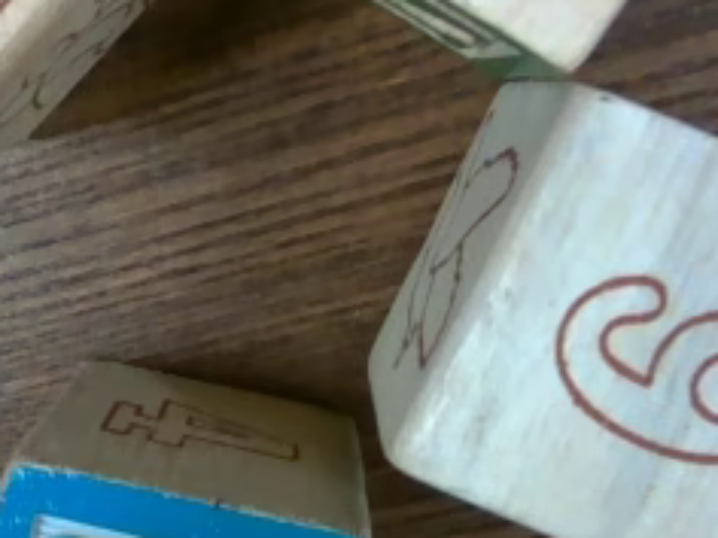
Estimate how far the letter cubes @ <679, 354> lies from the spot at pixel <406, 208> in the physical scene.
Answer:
~3.5 centimeters.
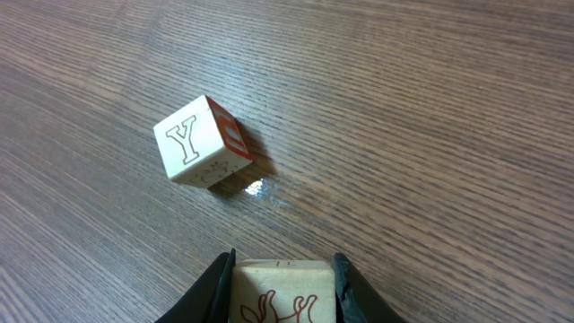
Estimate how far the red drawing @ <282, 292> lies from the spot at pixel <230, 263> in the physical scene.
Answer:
~1.8 centimeters.
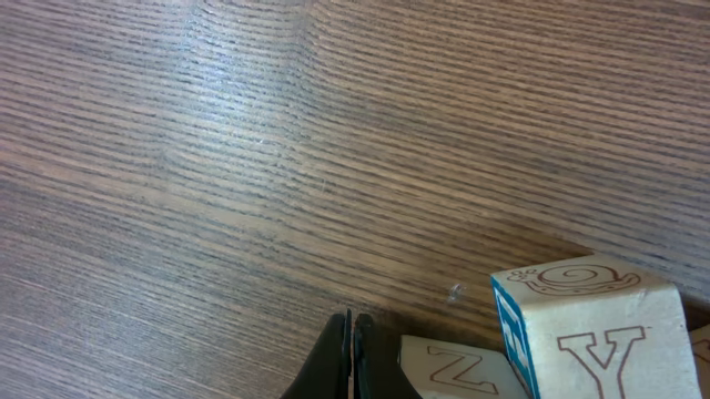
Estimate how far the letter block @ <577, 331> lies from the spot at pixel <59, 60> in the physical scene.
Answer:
~17.7 centimeters.
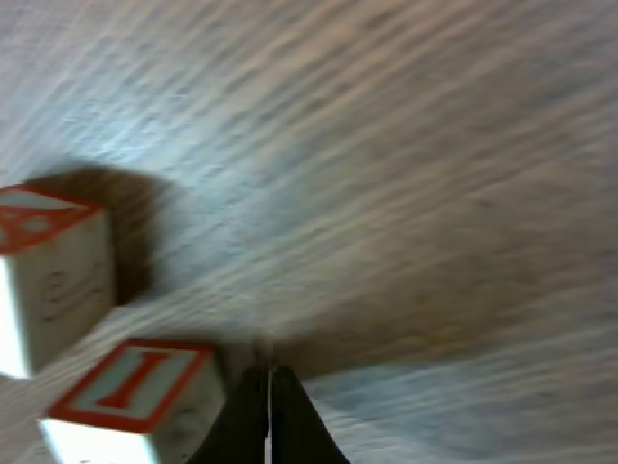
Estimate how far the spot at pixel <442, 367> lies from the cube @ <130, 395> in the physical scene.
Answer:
~6.8 centimeters.
